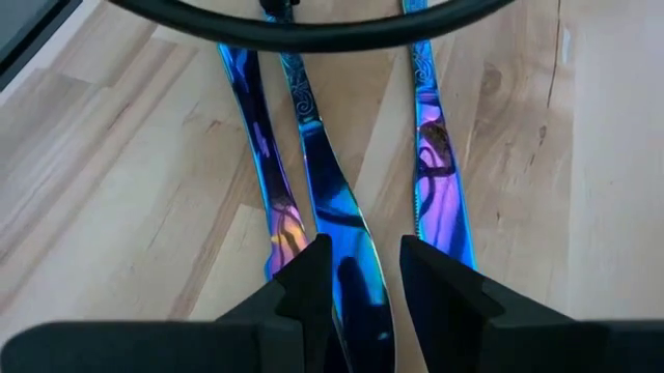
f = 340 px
camera range to pixel [411, 57]	171 mm
d(pixel [156, 28], pixel [452, 263])	194 mm
3D distance between pixel [244, 198] and pixel [80, 328]	108 mm
true distance pixel [369, 64] to pixel [57, 258]	162 mm
front-most of pixel [156, 28], pixel [452, 263]	pixel [452, 263]
pixel [80, 328] depth value	34 mm
